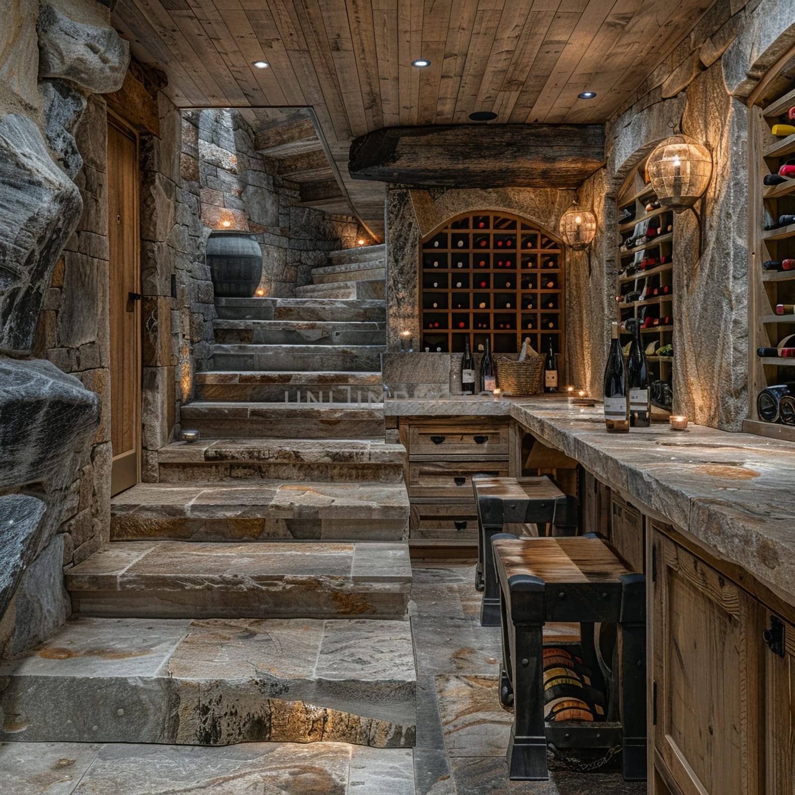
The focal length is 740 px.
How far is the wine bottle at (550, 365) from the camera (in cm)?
514.1
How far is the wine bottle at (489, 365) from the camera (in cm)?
518.0
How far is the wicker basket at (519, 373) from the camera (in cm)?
494.9
